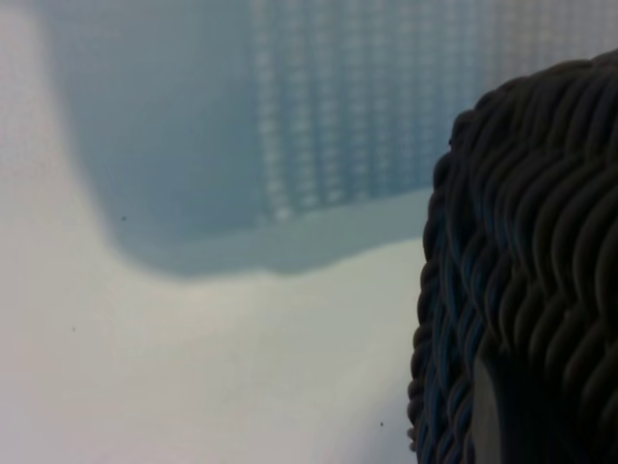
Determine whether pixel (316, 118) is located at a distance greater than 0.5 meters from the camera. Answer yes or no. No
